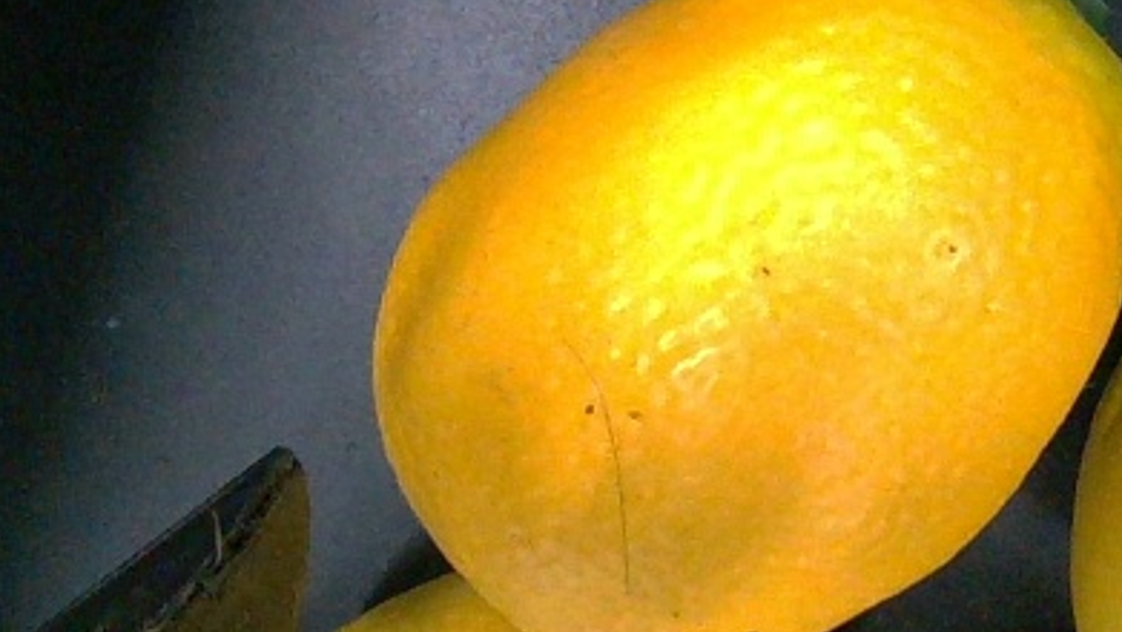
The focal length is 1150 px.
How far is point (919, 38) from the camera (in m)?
0.099
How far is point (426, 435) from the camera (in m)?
0.110
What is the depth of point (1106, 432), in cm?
13.4
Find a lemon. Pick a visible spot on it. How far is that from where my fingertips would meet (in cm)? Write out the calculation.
Where the fingertips would meet: at (774, 500), depth: about 10.0 cm
Lemon: at (736, 328), depth: about 9.5 cm
Forward = object depth - fingertip depth = 9.5 - 10.0 = -0.5 cm
Right of the fingertips: about -0.4 cm
Down from the fingertips: about -1.5 cm
Total distance = sqrt(forward^2 + right^2 + down^2) = sqrt((-0.5)^2 + (-0.4)^2 + (-1.5)^2) = 1.6 cm
